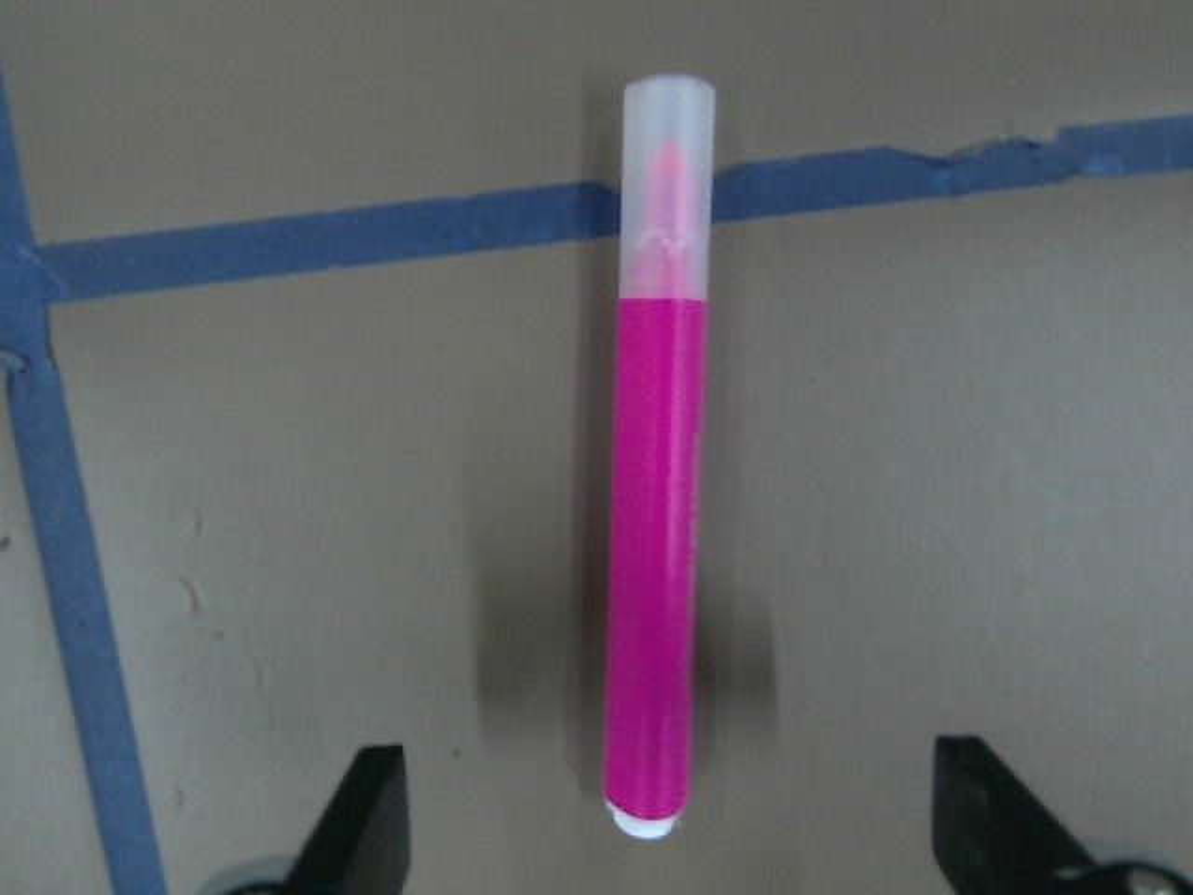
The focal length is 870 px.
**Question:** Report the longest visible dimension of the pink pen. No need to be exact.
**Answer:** Around 132 mm

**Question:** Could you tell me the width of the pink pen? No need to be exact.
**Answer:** Around 15 mm

